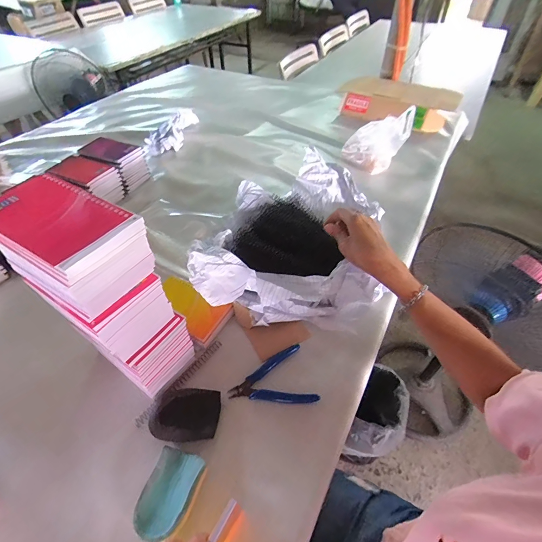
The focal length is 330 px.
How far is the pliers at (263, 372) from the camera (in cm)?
47.8
